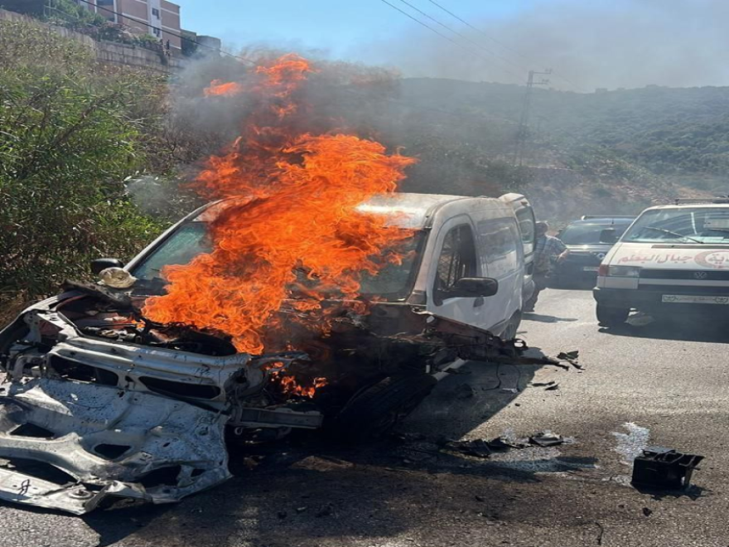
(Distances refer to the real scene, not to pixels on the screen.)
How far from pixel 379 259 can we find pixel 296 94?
2.51 metres

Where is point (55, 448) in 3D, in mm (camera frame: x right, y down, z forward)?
(-1718, 973, 4270)

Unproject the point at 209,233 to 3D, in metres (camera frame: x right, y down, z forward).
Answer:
(-1.28, -0.33, 6.34)

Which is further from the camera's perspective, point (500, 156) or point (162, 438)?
point (500, 156)

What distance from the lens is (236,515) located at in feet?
13.3

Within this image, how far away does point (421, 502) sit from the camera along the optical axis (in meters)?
4.30

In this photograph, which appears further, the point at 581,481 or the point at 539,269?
the point at 539,269

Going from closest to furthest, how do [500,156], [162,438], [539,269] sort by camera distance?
1. [162,438]
2. [539,269]
3. [500,156]

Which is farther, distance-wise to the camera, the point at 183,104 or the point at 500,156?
the point at 500,156

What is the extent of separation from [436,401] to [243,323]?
2640mm

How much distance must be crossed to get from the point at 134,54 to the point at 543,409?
655 inches

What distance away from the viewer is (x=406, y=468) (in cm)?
494

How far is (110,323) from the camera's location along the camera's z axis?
5359 millimetres

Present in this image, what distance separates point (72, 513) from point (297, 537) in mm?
1174

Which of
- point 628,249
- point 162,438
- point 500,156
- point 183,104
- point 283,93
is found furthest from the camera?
point 500,156

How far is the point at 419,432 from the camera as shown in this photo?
5934 millimetres

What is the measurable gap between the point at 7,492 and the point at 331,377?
2.05 metres

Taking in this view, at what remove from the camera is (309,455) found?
16.7ft

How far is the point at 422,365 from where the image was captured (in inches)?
211

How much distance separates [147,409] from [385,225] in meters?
2.50

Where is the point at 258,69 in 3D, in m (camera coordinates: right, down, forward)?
(-1.11, -2.13, 8.04)

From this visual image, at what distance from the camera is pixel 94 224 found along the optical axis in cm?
907

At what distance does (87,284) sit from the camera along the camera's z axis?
558cm
